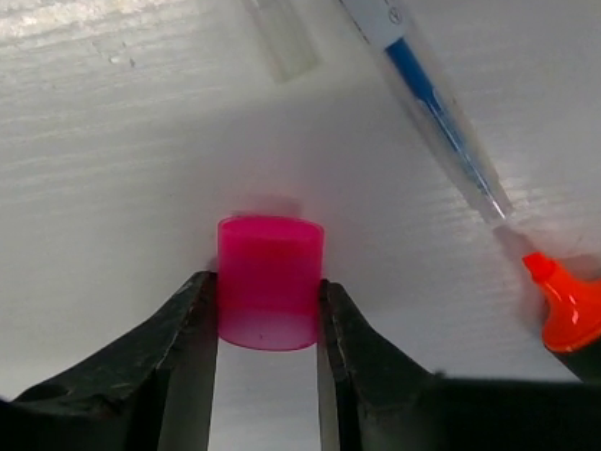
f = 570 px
Input: What's the small round pink plastic cap at column 270, row 255's width (centimetres)? Answer in a sentence.
Output: The small round pink plastic cap at column 270, row 255 measures 2.5 centimetres across.
Input: What distance separates the small round pink plastic cap at column 270, row 255 from the camera (centimetres)? Answer in a sentence.
Output: The camera sees the small round pink plastic cap at column 270, row 255 at a depth of 13.8 centimetres.
